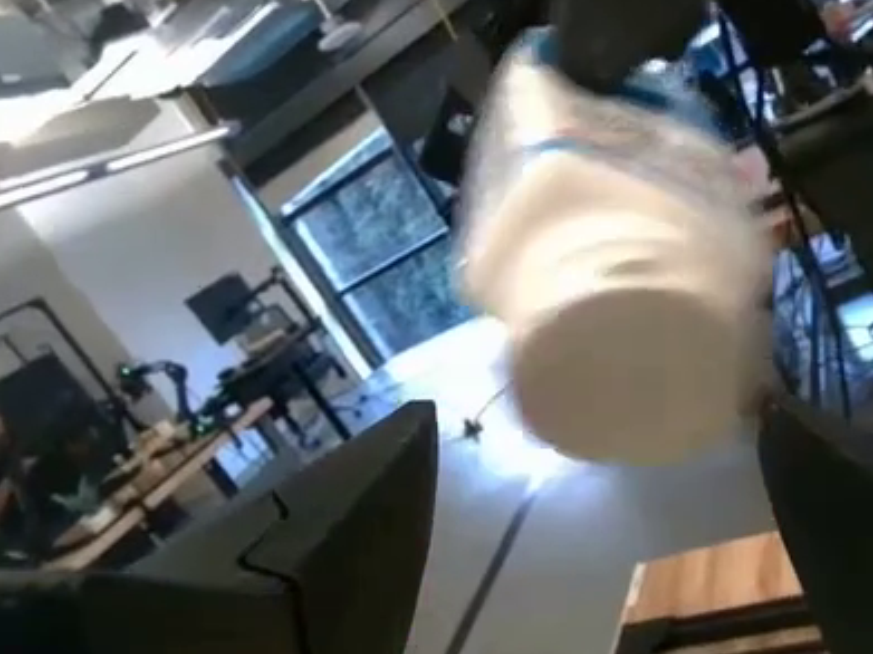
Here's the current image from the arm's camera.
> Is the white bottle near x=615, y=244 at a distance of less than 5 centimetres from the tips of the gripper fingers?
Yes.
